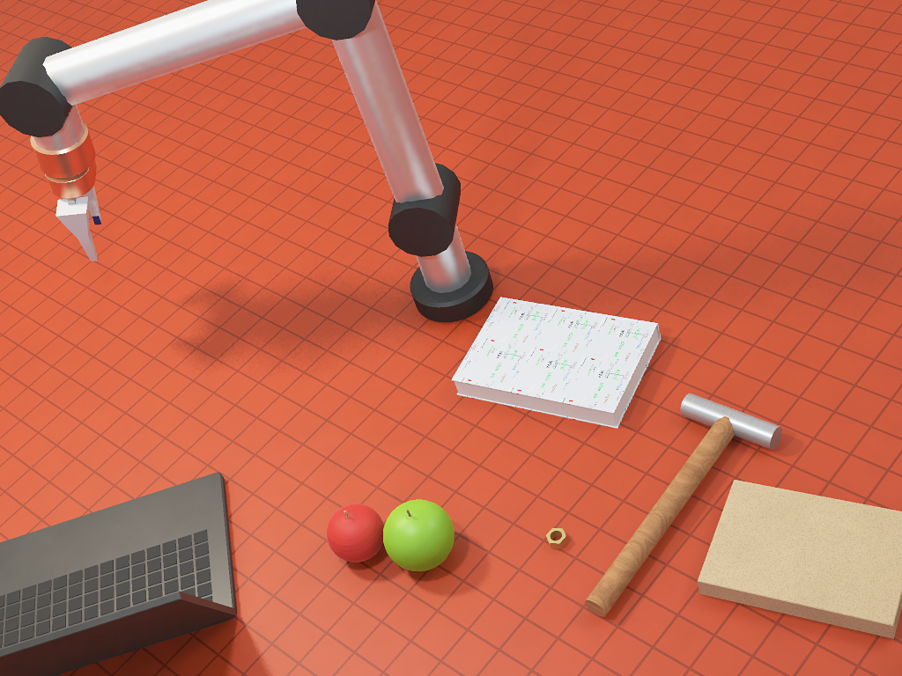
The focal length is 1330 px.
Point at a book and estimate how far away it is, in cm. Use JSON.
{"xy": [558, 361], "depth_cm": 155.5}
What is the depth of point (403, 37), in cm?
218.4
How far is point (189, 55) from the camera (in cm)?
144.6
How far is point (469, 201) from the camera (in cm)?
184.6
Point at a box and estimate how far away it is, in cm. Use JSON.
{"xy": [808, 558], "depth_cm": 129.5}
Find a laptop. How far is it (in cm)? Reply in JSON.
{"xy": [115, 578], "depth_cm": 151.2}
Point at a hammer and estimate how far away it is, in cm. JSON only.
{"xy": [680, 490], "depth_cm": 138.9}
